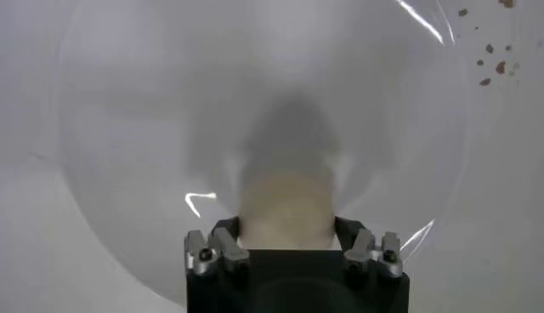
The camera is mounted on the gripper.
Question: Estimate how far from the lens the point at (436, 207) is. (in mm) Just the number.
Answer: 255

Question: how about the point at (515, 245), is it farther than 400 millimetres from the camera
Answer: No.

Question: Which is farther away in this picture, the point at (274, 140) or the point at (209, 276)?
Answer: point at (274, 140)

